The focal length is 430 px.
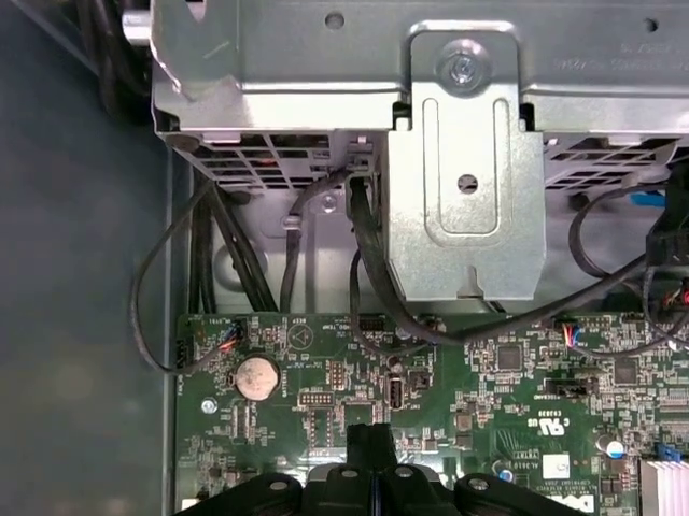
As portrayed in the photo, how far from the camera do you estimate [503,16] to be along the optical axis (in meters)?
0.133

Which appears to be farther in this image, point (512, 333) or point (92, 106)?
point (512, 333)

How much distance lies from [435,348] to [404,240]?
9.7 cm

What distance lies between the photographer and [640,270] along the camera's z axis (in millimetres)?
207

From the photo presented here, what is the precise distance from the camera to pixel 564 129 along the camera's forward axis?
0.134 m

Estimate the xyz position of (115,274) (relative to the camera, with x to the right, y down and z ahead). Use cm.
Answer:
(-8.4, 0.4, 15.6)

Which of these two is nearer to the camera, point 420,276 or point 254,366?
point 420,276

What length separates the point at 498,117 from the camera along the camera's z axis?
132mm

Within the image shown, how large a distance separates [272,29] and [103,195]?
0.081m

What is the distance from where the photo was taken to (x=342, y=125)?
0.440 feet

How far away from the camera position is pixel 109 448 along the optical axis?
151mm

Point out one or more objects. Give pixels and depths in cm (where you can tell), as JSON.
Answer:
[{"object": "loose cables", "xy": [365, 269]}, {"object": "motherboard", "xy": [505, 371], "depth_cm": 21.0}]

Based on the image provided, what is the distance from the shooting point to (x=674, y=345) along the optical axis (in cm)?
21.1

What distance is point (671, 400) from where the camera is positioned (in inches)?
8.25

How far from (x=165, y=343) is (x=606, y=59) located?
0.206 metres

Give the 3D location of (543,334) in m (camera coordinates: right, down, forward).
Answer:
(0.099, 0.035, 0.211)

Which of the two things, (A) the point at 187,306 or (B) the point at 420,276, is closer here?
(B) the point at 420,276

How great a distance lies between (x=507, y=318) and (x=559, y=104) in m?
0.104
